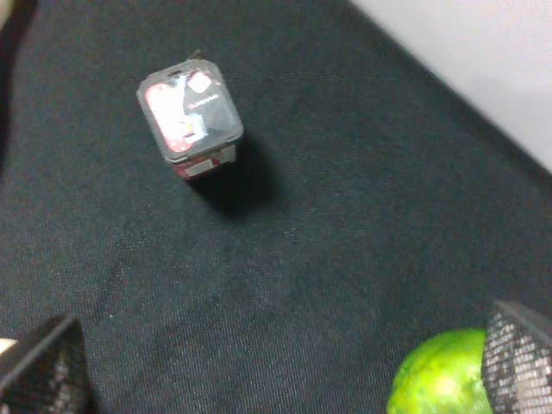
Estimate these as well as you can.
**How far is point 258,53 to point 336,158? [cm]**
8.3 cm

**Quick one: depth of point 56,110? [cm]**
32.3 cm

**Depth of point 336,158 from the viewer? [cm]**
33.7 cm

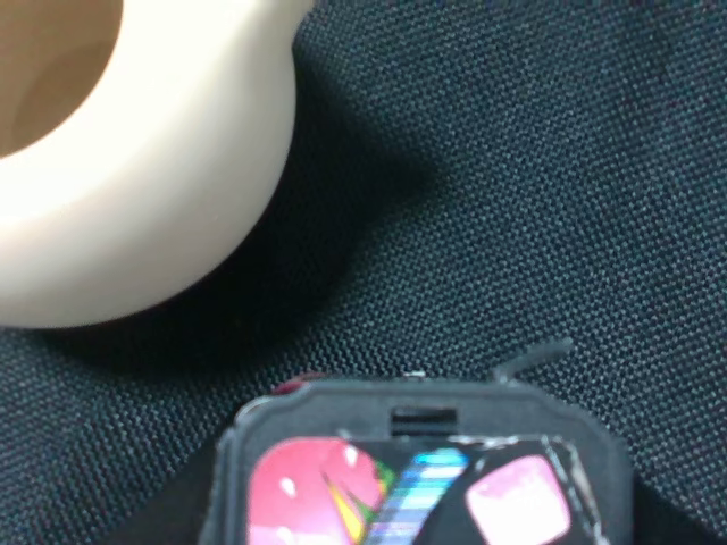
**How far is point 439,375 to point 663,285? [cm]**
5.4 cm

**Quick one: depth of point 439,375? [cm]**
15.0 cm

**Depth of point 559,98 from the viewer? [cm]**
15.9 cm

